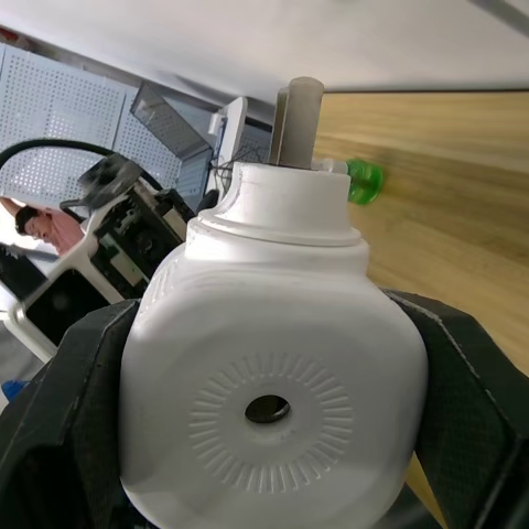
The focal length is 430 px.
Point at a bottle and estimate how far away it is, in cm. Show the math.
Pixel: (272, 382)
Endpoints: (125, 344), (423, 349)
Span in the image = sqrt((423 - 125)^2 + (349 - 344)^2) = 298 px
Actual span ≈ 5.3 cm
Distance from the camera = focal length * actual span / span in the image = 430 * 5.3 / 298 = 7.6 cm
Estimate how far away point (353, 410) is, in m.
0.077
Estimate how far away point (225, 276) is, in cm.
7.4
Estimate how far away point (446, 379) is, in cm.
7.3
